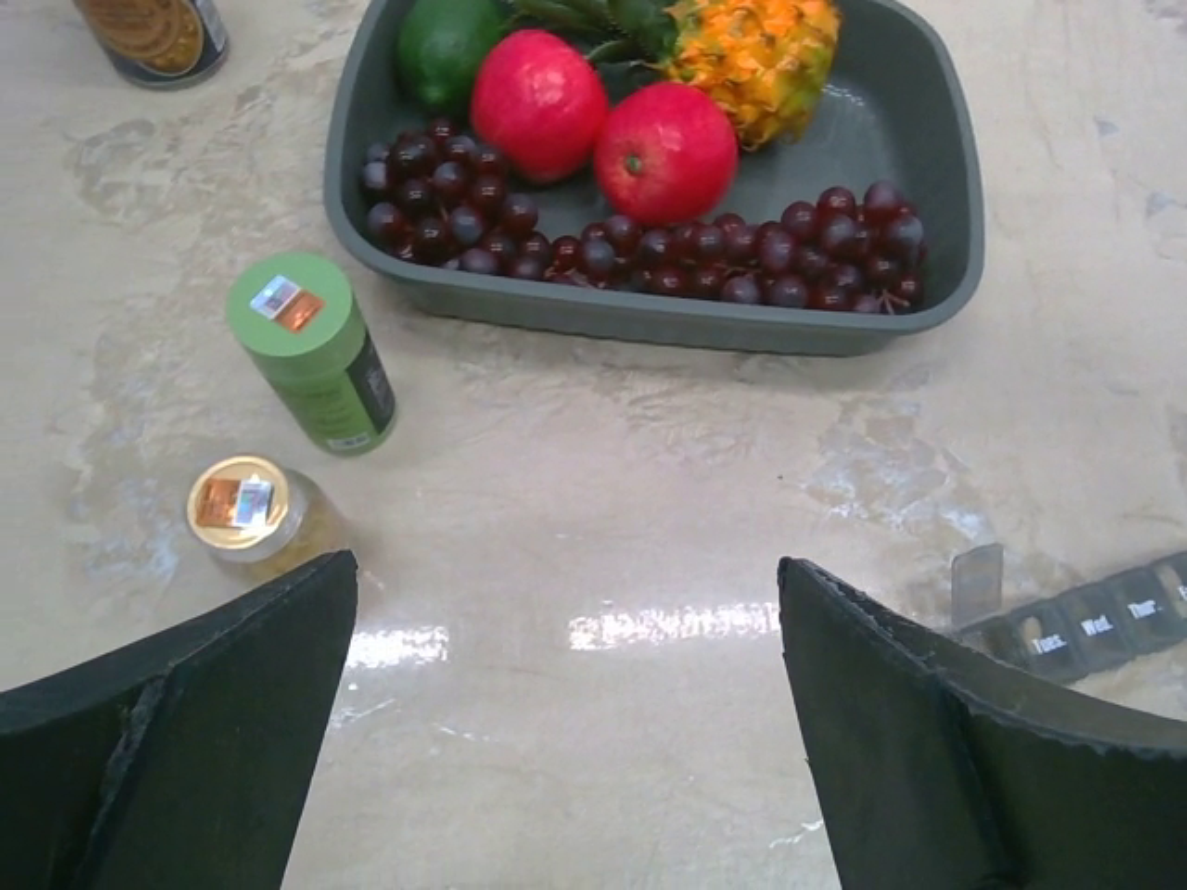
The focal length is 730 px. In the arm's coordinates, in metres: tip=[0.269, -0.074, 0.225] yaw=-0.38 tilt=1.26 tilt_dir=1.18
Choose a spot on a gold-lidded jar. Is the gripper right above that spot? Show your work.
Gold-lidded jar: at (243, 505)
Going straight down, the gripper lands at: (558, 683)
Gap right in the picture ≈ -0.119 m
Gap up in the picture ≈ 0.052 m
Picture right, in the arm's axes = (cos(yaw), sin(yaw)) = (cos(-0.38), sin(-0.38)) = (0.929, -0.371)
Picture up, in the arm's axes = (-sin(yaw), cos(yaw)) = (0.371, 0.929)
Move = gap right · picture right + gap up · picture up = -0.119 · (0.929, -0.371) + 0.052 · (0.371, 0.929) = (-0.091, 0.092) m
New position = tip + move = (0.269, -0.074) + (-0.091, 0.092) = (0.178, 0.018) m
Length of the move = √((-0.091)² + 0.092²) = 0.129 m
Lined up (within 0.02 m)? 0.129 ≥ 0.02, so no
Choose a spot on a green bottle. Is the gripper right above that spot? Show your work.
Green bottle: at (312, 353)
Going straight down, the gripper lands at: (558, 683)
Gap right in the picture ≈ -0.101 m
Gap up in the picture ≈ 0.112 m
Picture right, in the arm's axes = (cos(yaw), sin(yaw)) = (cos(-0.38), sin(-0.38)) = (0.929, -0.371)
Picture up, in the arm's axes = (-sin(yaw), cos(yaw)) = (0.371, 0.929)
Move = gap right · picture right + gap up · picture up = -0.101 · (0.929, -0.371) + 0.112 · (0.371, 0.929) = (-0.052, 0.142) m
New position = tip + move = (0.269, -0.074) + (-0.052, 0.142) = (0.217, 0.068) m
Length of the move = √((-0.052)² + 0.142²) = 0.151 m
Lined up (within 0.02 m)? 0.151 ≥ 0.02, so no
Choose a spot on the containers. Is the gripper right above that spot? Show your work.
Containers: at (1095, 622)
Going straight down, the gripper lands at: (558, 683)
Gap right in the picture ≈ 0.261 m
Gap up in the picture ≈ 0.028 m
Picture right, in the arm's axes = (cos(yaw), sin(yaw)) = (cos(-0.38), sin(-0.38)) = (0.929, -0.371)
Picture up, in the arm's axes = (-sin(yaw), cos(yaw)) = (0.371, 0.929)
Move = gap right · picture right + gap up · picture up = 0.261 · (0.929, -0.371) + 0.028 · (0.371, 0.929) = (0.253, -0.071) m
New position = tip + move = (0.269, -0.074) + (0.253, -0.071) = (0.522, -0.145) m
Length of the move = √(0.253² + (-0.071)²) = 0.263 m
Lined up (within 0.02 m)? 0.263 ≥ 0.02, so no
